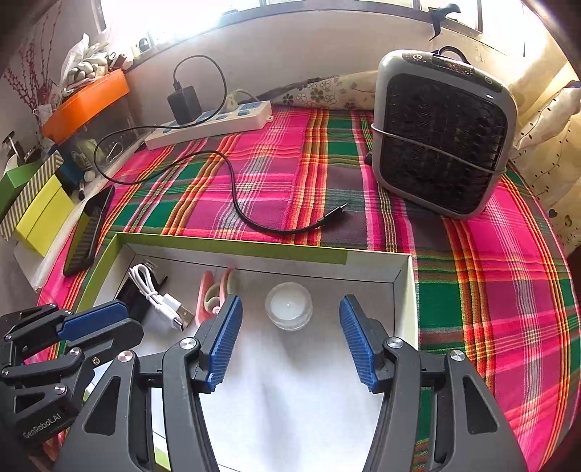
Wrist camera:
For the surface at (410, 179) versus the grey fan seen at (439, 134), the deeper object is the surface at (410, 179).
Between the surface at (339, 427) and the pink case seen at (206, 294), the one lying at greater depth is the pink case seen at (206, 294).
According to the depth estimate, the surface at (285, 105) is 35.9 cm from the camera.
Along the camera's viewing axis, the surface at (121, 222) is 23.2 cm out.
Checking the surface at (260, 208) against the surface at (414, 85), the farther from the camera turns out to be the surface at (260, 208).
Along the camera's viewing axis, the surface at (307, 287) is 14.8 cm out.
